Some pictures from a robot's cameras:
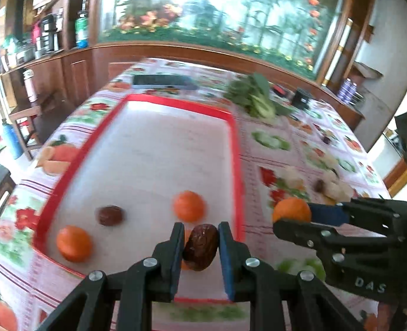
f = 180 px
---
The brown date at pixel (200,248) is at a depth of 10.1 cm.
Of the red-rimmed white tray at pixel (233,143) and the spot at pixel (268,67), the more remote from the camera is the spot at pixel (268,67).
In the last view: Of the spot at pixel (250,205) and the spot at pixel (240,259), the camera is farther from the spot at pixel (250,205).
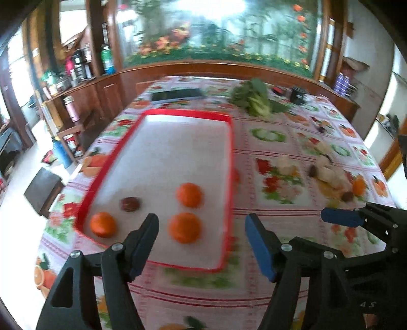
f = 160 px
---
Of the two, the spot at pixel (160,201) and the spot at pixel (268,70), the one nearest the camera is the spot at pixel (160,201).
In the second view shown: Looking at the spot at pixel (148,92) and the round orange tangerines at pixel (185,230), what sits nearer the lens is the round orange tangerines at pixel (185,230).
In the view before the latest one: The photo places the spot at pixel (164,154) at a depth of 24.8 cm.
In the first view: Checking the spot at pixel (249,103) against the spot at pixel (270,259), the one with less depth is the spot at pixel (270,259).
